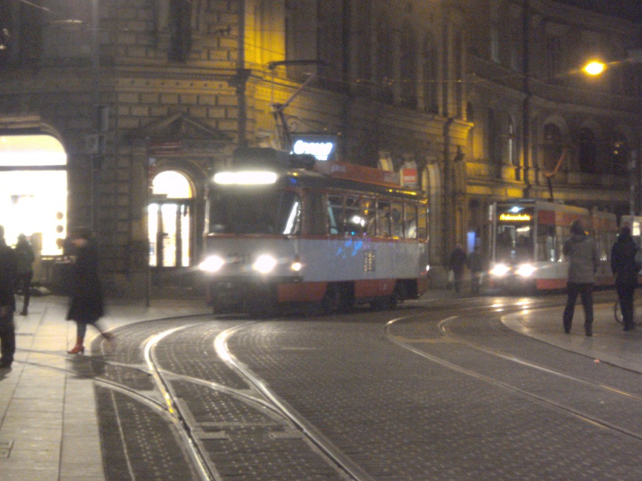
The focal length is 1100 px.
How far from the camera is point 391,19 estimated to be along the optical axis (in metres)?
43.2

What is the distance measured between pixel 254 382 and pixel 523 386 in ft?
9.89

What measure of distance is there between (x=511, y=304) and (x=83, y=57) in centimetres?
1429

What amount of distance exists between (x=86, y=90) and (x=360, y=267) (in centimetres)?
1109

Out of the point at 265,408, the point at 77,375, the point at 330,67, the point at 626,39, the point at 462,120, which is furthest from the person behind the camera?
the point at 626,39

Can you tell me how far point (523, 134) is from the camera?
58.4 meters

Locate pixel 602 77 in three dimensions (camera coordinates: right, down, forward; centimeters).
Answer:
(1641, -952, 6449)

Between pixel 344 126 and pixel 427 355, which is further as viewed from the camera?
pixel 344 126

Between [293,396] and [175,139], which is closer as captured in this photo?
[293,396]

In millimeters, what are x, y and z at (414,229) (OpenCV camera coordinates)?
(2525, -285, 29690)

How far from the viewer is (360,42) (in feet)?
133

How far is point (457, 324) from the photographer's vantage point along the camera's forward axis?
73.7ft

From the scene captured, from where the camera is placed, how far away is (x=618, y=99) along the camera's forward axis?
214ft

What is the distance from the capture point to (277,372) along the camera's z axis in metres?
13.3

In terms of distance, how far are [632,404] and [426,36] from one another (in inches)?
1445

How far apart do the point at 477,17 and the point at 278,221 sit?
1299 inches

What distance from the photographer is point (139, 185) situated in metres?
32.2

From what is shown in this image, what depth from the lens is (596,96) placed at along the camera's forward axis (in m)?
63.9

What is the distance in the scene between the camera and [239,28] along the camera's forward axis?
33.2 m

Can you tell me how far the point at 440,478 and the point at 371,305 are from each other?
21.1m

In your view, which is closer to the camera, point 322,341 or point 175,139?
point 322,341

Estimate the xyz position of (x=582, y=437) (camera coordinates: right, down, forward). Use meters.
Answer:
(2.18, 1.64, 9.20)

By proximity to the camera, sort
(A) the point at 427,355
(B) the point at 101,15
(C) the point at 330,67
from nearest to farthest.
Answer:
(A) the point at 427,355 → (B) the point at 101,15 → (C) the point at 330,67
